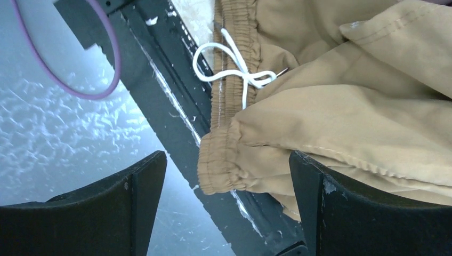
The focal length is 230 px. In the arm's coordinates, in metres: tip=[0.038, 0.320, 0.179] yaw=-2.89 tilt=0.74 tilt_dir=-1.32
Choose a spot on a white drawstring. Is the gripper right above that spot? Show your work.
White drawstring: at (234, 72)
Spot straight below the gripper: (228, 137)
Error right in the image ≈ 0.007 m
Error up in the image ≈ 0.064 m
Image right, in the arm's axes = (cos(yaw), sin(yaw)) = (cos(-2.89), sin(-2.89)) = (-0.969, -0.249)
Image up, in the arm's axes = (-sin(yaw), cos(yaw)) = (0.249, -0.969)
Move = error right · image right + error up · image up = 0.007 · (-0.969, -0.249) + 0.064 · (0.249, -0.969) = (0.009, -0.064) m
New position = tip + move = (0.038, 0.320) + (0.009, -0.064) = (0.047, 0.256) m
Distance to move = √(0.009² + (-0.064)²) = 0.065 m
Lined up (within 0.02 m)? 0.065 ≥ 0.02, so no
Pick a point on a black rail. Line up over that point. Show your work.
Black rail: at (176, 107)
Spot straight below the gripper: (228, 137)
Error right in the image ≈ -0.071 m
Error up in the image ≈ 0.021 m
Image right, in the arm's axes = (cos(yaw), sin(yaw)) = (cos(-2.89), sin(-2.89)) = (-0.969, -0.249)
Image up, in the arm's axes = (-sin(yaw), cos(yaw)) = (0.249, -0.969)
Move = error right · image right + error up · image up = -0.071 · (-0.969, -0.249) + 0.021 · (0.249, -0.969) = (0.074, -0.003) m
New position = tip + move = (0.038, 0.320) + (0.074, -0.003) = (0.112, 0.317) m
Distance to move = √(0.074² + (-0.003)²) = 0.074 m
Lined up before the move (within 0.02 m)? 0.074 ≥ 0.02, so no
